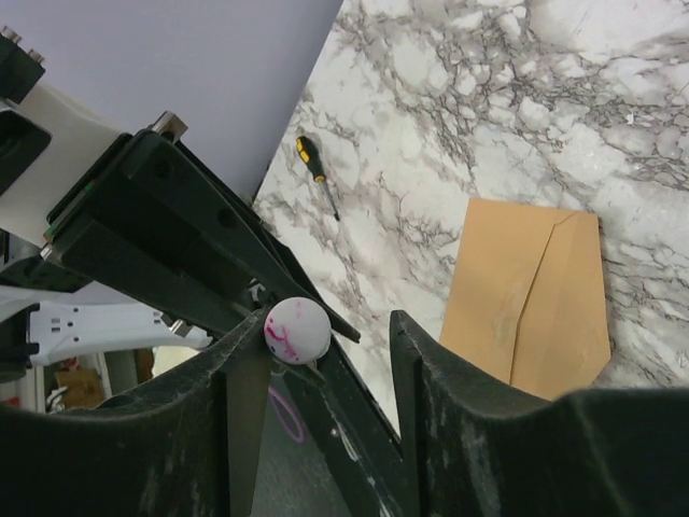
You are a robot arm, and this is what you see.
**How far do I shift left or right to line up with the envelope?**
Right 173 millimetres.

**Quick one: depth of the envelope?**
395 millimetres.

